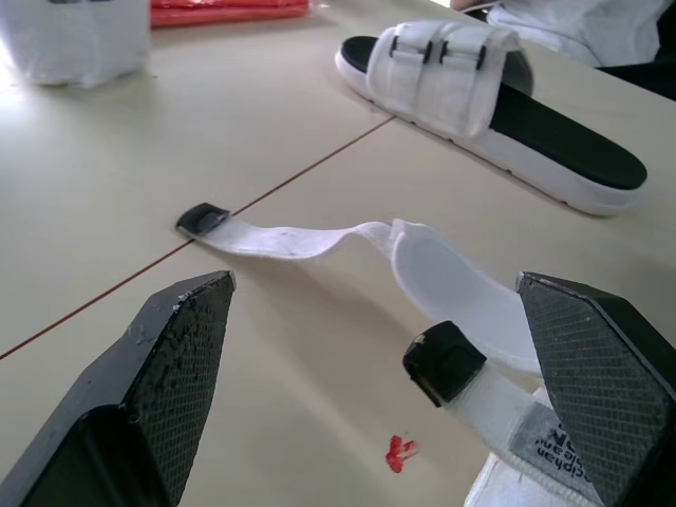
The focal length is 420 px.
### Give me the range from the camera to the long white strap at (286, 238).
0.208 m

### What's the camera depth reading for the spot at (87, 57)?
0.265 m

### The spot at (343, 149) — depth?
0.291 m

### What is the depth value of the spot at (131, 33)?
0.277 m

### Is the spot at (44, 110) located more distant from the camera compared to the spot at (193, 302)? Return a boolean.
true

